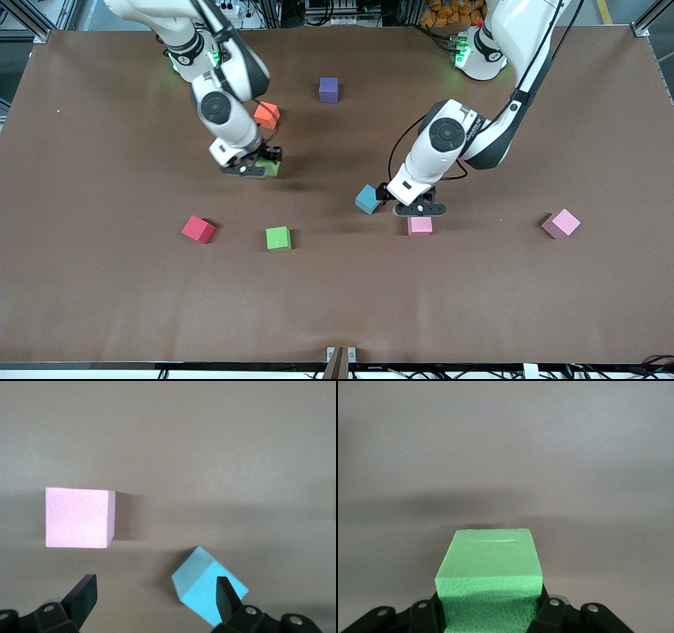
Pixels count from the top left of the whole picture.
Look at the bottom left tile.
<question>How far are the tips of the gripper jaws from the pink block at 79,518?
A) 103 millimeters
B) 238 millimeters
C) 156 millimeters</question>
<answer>A)</answer>
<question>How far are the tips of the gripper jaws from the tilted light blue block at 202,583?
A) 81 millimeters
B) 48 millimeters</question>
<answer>A)</answer>
